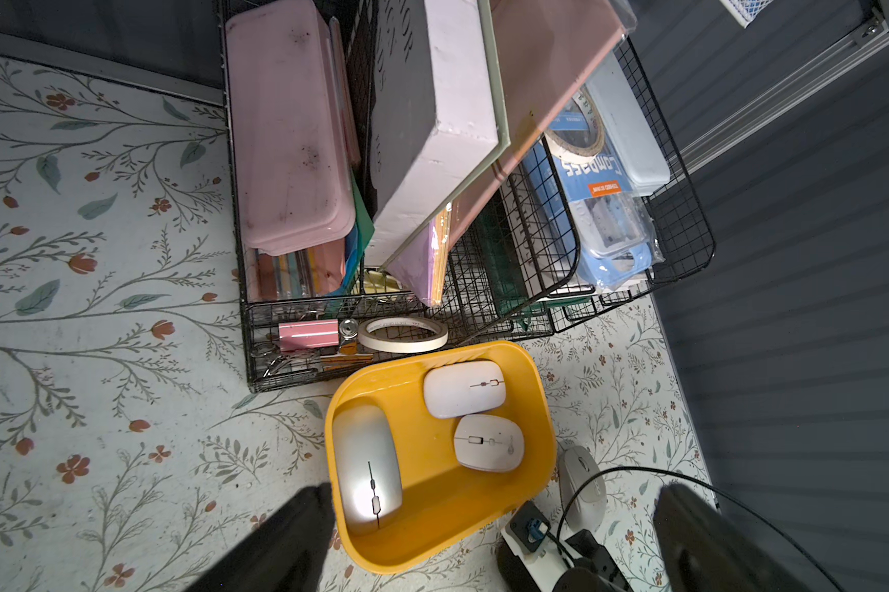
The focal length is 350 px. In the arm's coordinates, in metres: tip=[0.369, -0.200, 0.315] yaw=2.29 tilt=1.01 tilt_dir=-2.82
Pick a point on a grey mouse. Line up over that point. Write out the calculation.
Grey mouse: pixel (368, 472)
Where the gripper would land: (331, 485)
Offset right in the picture ≈ 0.032 m
Offset up in the picture ≈ 0.009 m
Picture right, in the arm's axes = (cos(yaw), sin(yaw)) = (cos(2.29), sin(2.29)) = (-0.659, 0.752)
Picture up, in the arm's axes = (-sin(yaw), cos(yaw)) = (-0.752, -0.659)
Move = offset right · picture right + offset up · picture up = 0.032 · (-0.659, 0.752) + 0.009 · (-0.752, -0.659) = (-0.028, 0.018) m
Target = tip + move = (0.369, -0.200) + (-0.028, 0.018) = (0.341, -0.182) m
Distance to move = √((-0.028)² + 0.018²) = 0.033 m
Lined up to begin with (within 0.02 m)? 0.033 ≥ 0.02, so no
